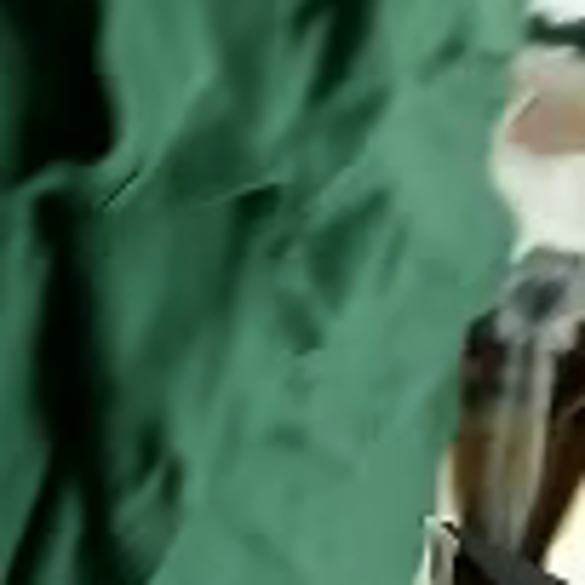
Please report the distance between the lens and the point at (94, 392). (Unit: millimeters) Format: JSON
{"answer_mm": 365}

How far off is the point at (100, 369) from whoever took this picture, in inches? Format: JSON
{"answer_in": 14.3}

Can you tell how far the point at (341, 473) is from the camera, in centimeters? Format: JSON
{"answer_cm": 59.5}

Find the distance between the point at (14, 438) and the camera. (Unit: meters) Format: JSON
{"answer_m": 0.345}

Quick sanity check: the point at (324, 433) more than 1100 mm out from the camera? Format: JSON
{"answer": false}

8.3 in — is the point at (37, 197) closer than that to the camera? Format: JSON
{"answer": false}

